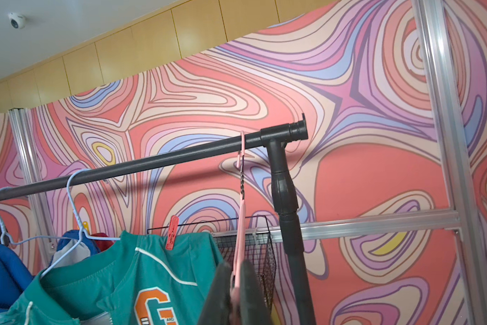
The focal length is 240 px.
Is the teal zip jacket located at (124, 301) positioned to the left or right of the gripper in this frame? Left.
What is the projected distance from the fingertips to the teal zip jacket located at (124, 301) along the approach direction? 18.0 cm.
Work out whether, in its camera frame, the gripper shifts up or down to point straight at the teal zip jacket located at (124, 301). Down.
